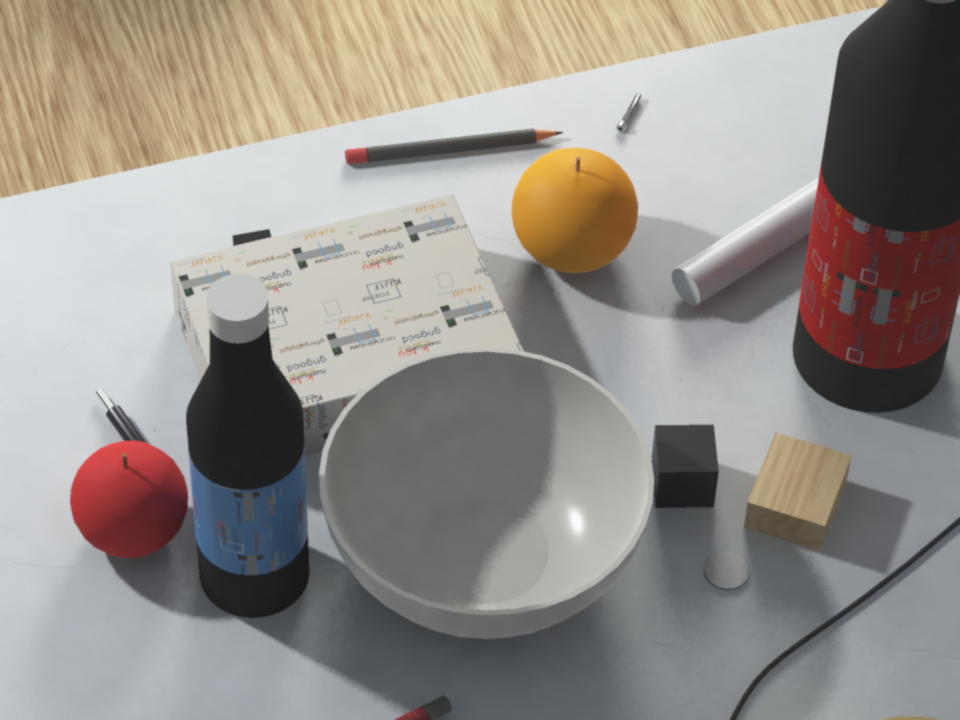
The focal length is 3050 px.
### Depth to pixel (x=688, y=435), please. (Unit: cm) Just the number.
169

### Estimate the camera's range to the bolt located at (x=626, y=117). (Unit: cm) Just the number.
188

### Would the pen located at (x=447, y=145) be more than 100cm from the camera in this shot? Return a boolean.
True

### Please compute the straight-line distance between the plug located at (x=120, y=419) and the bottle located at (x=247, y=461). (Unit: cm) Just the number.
20

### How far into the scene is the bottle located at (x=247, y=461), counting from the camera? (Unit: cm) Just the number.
154

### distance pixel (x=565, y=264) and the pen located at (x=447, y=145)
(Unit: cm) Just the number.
13

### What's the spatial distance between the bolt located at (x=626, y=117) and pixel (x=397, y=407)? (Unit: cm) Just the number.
30

